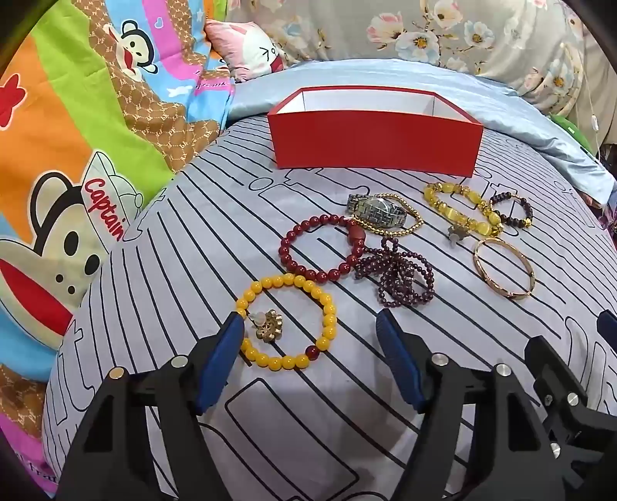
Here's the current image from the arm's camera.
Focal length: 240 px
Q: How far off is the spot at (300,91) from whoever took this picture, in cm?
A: Its depth is about 32 cm.
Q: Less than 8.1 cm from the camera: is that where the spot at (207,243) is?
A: No.
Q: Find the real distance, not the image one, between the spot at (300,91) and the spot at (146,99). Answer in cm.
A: That's roughly 29 cm.
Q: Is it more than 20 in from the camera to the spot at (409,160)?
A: No.
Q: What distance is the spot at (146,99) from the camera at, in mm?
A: It's about 297 mm away.
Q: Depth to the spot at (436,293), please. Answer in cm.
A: Roughly 13 cm from the viewpoint.
